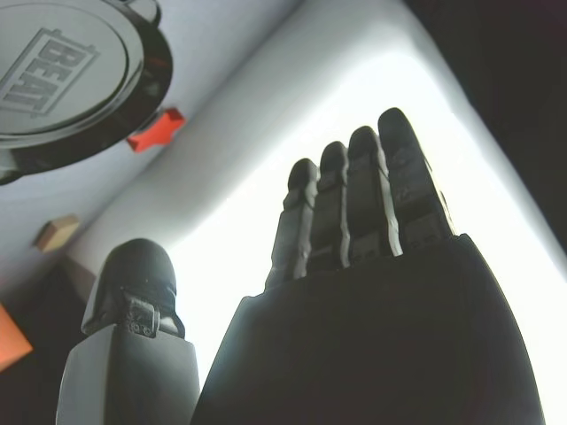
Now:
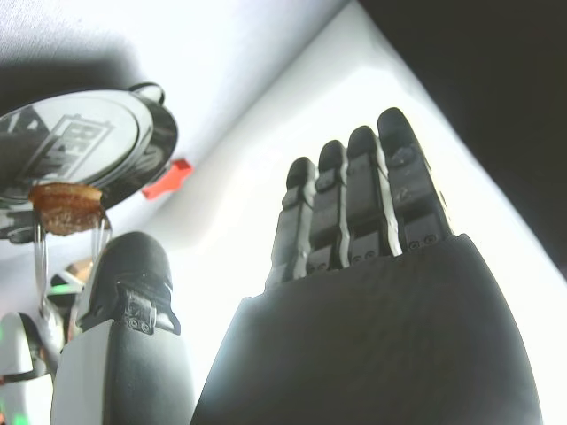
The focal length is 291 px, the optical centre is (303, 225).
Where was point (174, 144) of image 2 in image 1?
[167, 86]
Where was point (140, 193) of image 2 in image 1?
[126, 142]
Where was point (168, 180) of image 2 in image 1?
[158, 131]
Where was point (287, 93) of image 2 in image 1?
[292, 42]
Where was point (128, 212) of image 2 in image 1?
[113, 165]
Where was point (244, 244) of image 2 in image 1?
[238, 209]
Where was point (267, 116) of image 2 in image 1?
[269, 67]
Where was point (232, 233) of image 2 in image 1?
[225, 196]
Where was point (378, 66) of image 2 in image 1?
[392, 17]
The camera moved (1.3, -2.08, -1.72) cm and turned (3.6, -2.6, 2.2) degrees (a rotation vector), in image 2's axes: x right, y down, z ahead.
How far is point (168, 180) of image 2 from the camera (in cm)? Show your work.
In image 1: (158, 131)
Lens distortion: small
With the camera's turn undone = (158, 131) rotated by (-3.6, 2.6, -2.2) degrees = (173, 158)
Disparity in y = 158 − 180 = -22 px
Pixels from centre = 158 − 225 = -67 px
Depth = (focal length × move down − pixels from centre × move ahead) / disparity = (291 × (-2.08) − (-67) × (-1.72)) / (-22) = (-605.28 − 115.24) / (-22) = -720.52 / (-22) = 32.8 cm
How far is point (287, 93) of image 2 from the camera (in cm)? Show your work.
In image 1: (292, 42)
Lens distortion: small
With the camera's turn undone = (292, 42) rotated by (-3.6, 2.6, -2.2) degrees = (299, 67)
Disparity in y = 67 − 93 = -26 px
Pixels from centre = 67 − 225 = -158 px
Depth = (focal length × move down − pixels from centre × move ahead) / disparity = (291 × (-2.08) − (-158) × (-1.72)) / (-26) = (-605.28 − 271.76) / (-26) = -877.04 / (-26) = 33.7 cm
